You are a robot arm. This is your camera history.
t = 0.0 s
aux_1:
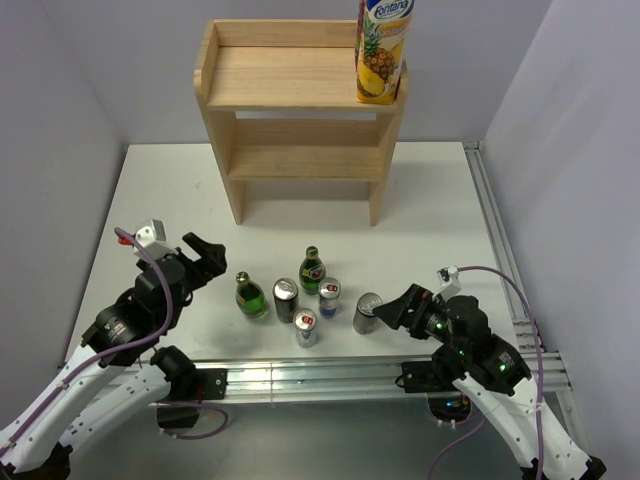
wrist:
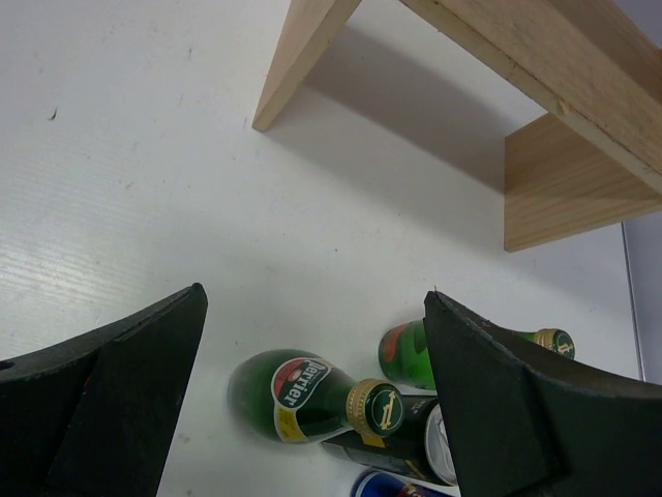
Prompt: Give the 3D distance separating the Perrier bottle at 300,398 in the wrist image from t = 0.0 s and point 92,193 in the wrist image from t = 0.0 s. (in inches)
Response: I get 9.4 inches.

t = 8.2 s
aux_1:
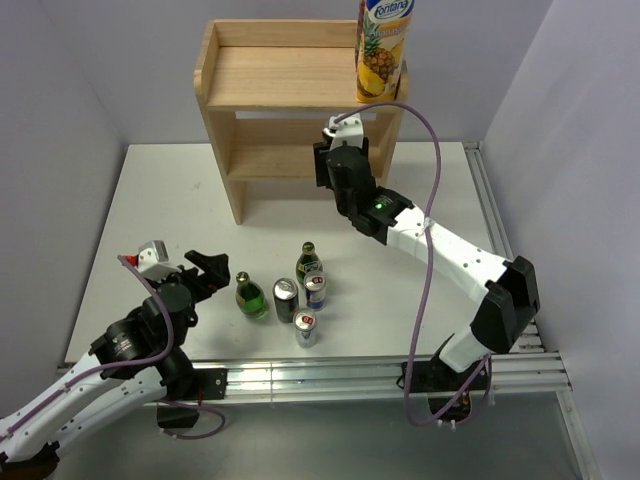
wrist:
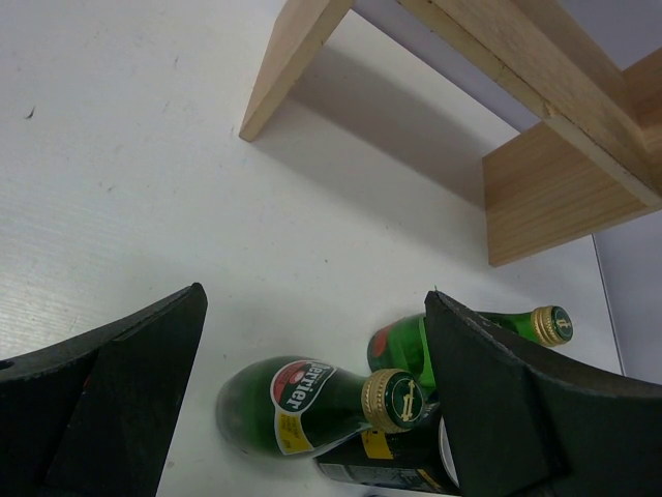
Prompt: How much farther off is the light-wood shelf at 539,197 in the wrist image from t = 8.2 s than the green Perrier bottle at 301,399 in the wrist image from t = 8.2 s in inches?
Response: Estimated 12.6 inches.

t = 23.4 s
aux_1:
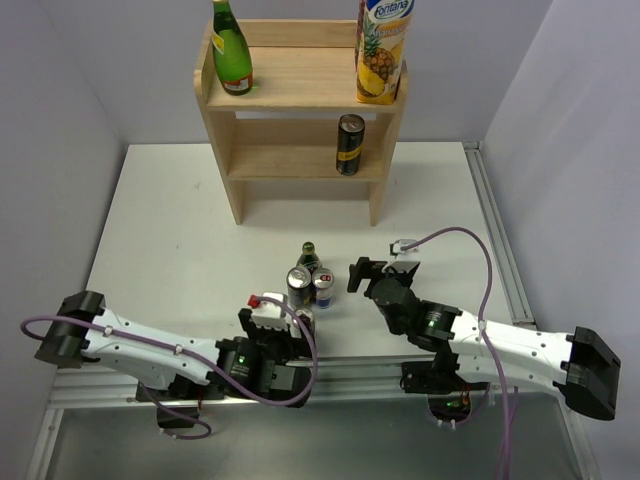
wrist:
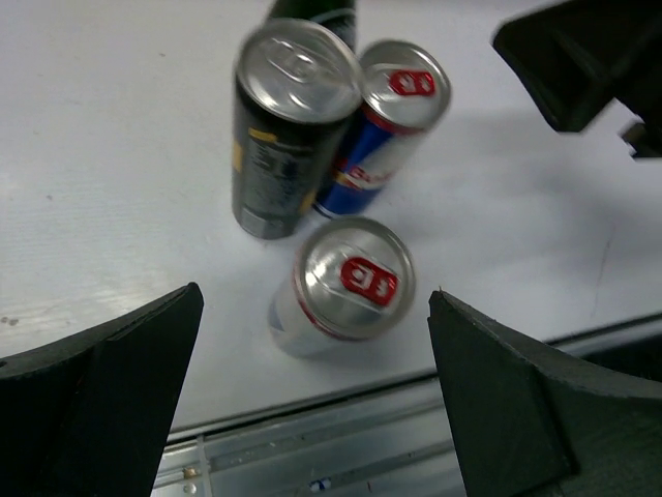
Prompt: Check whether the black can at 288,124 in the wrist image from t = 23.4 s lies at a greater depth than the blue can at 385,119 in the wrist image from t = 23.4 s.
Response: No.

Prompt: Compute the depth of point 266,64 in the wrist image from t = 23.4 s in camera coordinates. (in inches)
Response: Estimated at 6.7 inches.

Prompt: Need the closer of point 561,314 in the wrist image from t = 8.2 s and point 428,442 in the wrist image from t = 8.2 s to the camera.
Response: The closer one is point 428,442 in the wrist image from t = 8.2 s.

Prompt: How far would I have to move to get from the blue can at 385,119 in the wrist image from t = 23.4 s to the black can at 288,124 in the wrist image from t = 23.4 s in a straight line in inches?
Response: It's about 2.1 inches.

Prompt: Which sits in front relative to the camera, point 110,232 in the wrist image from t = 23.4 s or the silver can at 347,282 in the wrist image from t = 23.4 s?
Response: The silver can at 347,282 in the wrist image from t = 23.4 s is closest.

